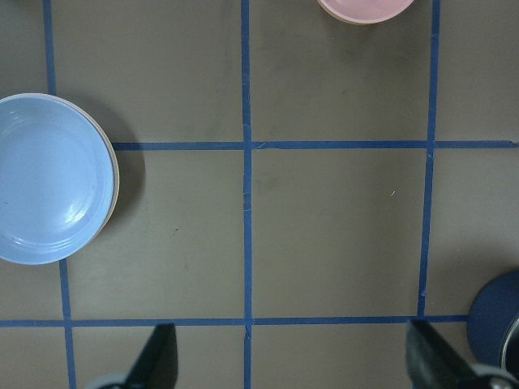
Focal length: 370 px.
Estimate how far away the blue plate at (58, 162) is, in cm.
45.3
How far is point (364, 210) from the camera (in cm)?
49.8
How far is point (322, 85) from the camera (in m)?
0.48
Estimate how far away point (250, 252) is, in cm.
50.3
